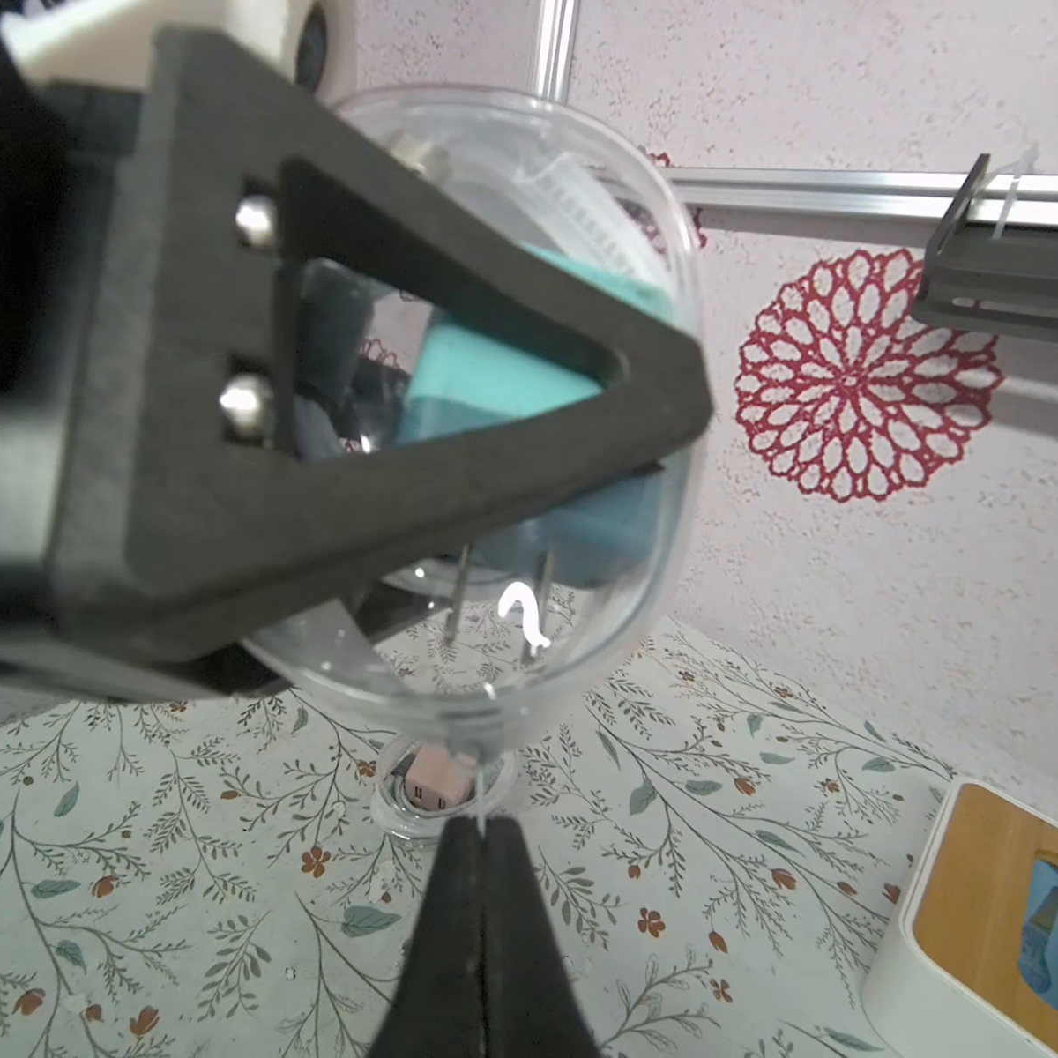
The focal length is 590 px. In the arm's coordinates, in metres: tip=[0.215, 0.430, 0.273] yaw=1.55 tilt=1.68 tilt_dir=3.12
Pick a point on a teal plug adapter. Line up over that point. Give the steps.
Teal plug adapter: pixel (495, 393)
Going straight down, the gripper lands at: (486, 856)
Offset right in the image ≈ -0.003 m
Offset up in the image ≈ 0.010 m
Image right, in the arm's axes = (cos(yaw), sin(yaw)) = (cos(1.55), sin(1.55)) = (0.021, 1.000)
Image up, in the arm's axes = (-sin(yaw), cos(yaw)) = (-1.000, 0.021)
Move = offset right · image right + offset up · image up = -0.003 · (0.021, 1.000) + 0.010 · (-1.000, 0.021) = (-0.010, -0.003) m
New position = tip + move = (0.215, 0.430) + (-0.010, -0.003) = (0.205, 0.427) m
Distance to move = √((-0.010)² + (-0.003)²) = 0.010 m
Already lined up (within 0.02 m)? 0.010 < 0.02, so yes
